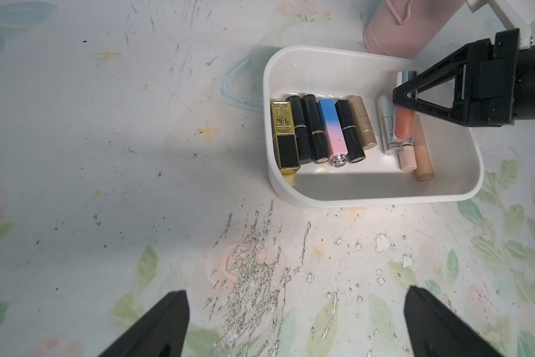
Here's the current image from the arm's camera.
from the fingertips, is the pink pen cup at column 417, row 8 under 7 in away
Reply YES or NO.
NO
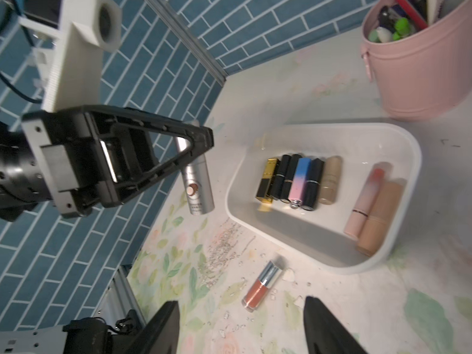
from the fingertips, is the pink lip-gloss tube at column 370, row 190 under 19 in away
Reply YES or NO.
YES
